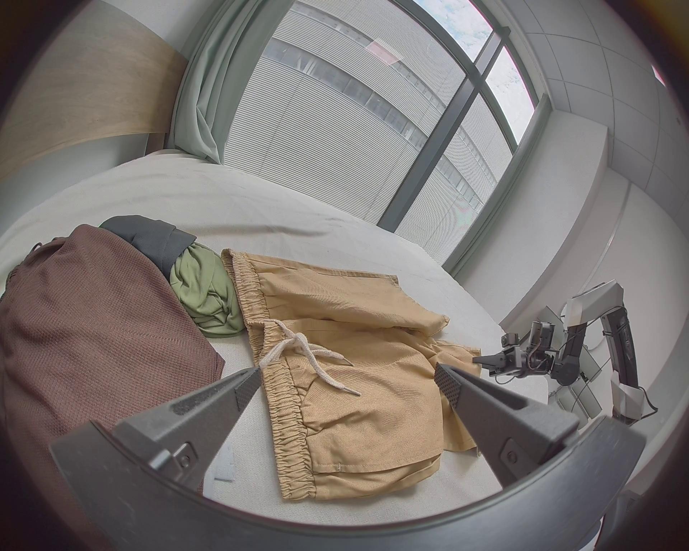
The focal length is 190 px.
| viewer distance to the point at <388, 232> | 132.5 cm |
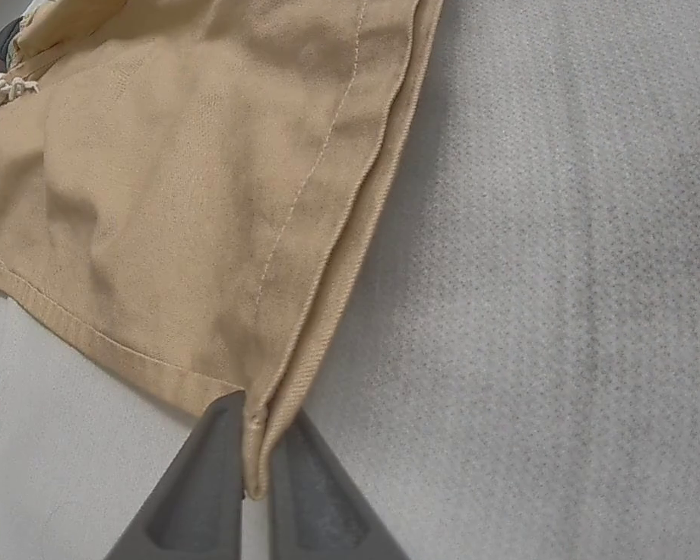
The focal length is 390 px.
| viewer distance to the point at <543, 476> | 7.7 cm |
